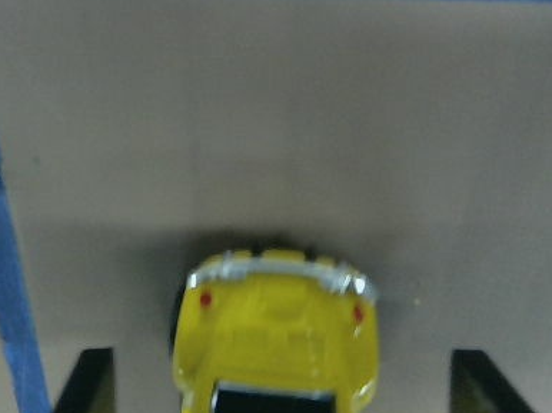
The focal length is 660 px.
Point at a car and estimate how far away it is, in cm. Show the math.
Position in the image: (275, 325)
Edge pixels: (172, 362), (378, 362)
Size in the image = 378 - 172 = 206 px
Real size: about 4.8 cm
Depth = focal length * real size / size in the image = 660 * 4.8 / 206 = 15.4 cm
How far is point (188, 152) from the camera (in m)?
0.16
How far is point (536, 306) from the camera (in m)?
0.18
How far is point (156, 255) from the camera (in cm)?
17.7
